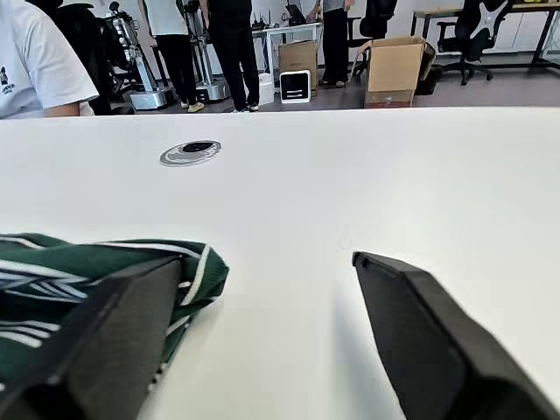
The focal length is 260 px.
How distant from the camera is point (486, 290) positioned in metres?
0.125

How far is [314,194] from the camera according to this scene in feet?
0.669

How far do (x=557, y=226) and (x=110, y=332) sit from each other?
22.3 cm

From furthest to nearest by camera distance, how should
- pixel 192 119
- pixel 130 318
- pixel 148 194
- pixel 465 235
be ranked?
pixel 192 119 > pixel 148 194 > pixel 465 235 > pixel 130 318

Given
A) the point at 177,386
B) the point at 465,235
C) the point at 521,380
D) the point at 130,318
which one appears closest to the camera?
the point at 521,380

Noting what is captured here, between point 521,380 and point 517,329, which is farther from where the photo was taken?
point 517,329

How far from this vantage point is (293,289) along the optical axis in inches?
5.24

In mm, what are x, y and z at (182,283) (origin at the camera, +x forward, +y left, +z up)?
(103, 37, -22)

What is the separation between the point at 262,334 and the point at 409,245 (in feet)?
0.320

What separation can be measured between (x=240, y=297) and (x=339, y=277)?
5.2cm

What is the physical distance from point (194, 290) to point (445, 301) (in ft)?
0.279

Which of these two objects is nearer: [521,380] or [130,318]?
[521,380]

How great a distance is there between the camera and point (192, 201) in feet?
0.696

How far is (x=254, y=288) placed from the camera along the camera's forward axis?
0.135 metres

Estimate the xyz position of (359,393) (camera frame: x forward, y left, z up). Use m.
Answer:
(0.094, -0.029, -0.059)

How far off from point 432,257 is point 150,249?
0.140 metres

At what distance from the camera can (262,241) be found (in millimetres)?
165

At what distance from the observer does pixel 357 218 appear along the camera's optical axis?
0.177 metres

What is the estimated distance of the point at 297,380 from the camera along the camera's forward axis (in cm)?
10.0

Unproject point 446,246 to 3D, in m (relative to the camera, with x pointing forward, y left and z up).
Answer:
(0.150, -0.095, -0.011)

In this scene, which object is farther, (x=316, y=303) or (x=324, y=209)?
(x=324, y=209)

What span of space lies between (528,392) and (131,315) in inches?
3.21

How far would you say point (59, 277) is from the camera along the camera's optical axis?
102mm
